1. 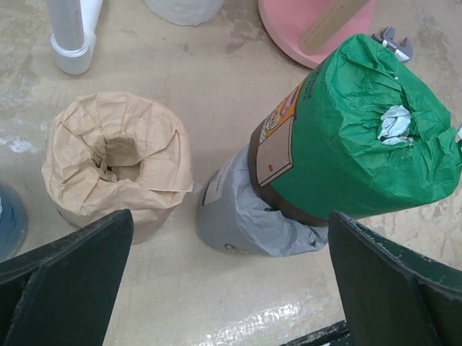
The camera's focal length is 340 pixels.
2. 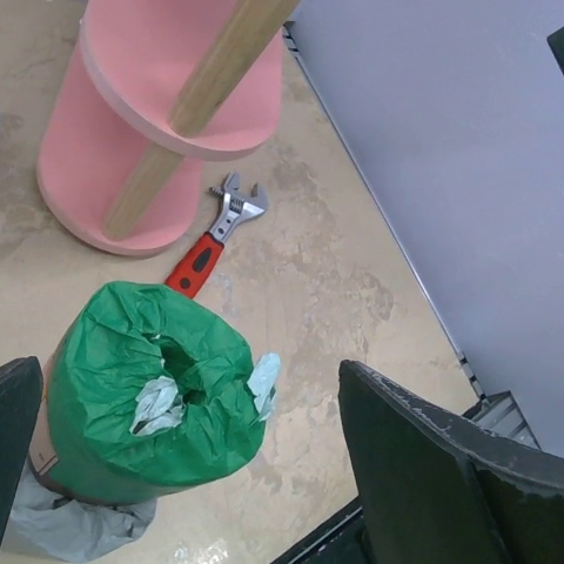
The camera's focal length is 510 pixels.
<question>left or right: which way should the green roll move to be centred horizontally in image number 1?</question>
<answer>left</answer>
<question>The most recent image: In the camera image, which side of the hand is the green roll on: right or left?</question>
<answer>left</answer>
